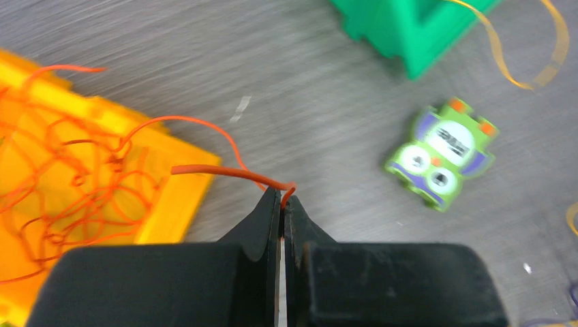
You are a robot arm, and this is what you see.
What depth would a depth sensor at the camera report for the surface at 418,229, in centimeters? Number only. 21.6
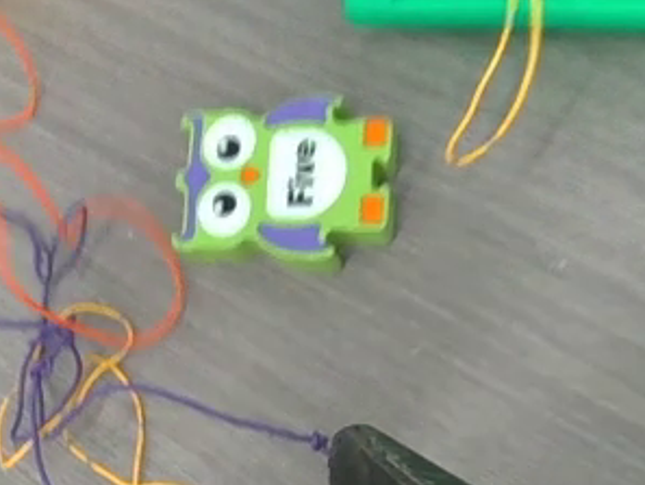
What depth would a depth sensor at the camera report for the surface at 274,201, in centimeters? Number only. 30.8
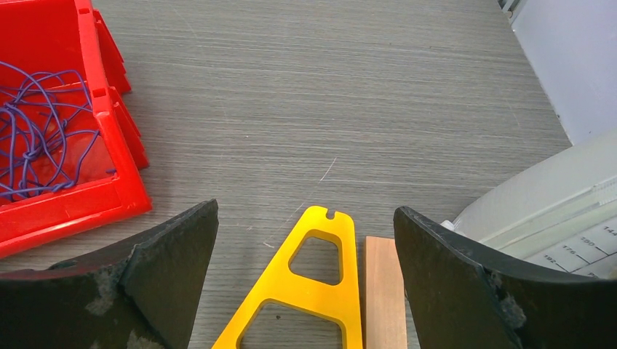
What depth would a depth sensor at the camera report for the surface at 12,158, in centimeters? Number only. 23.4
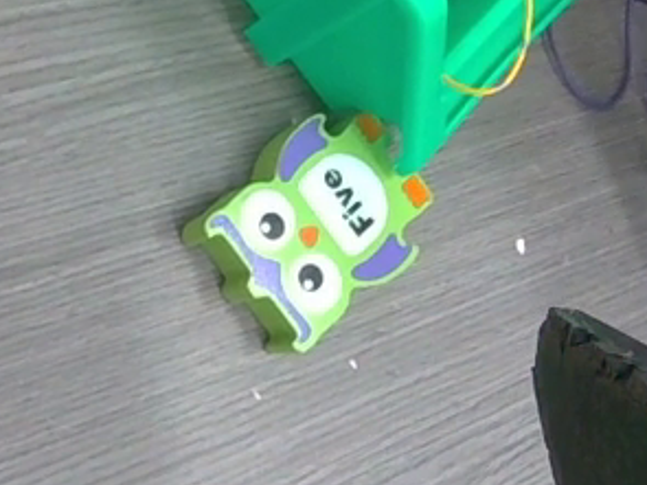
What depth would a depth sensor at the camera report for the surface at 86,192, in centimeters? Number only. 26.5
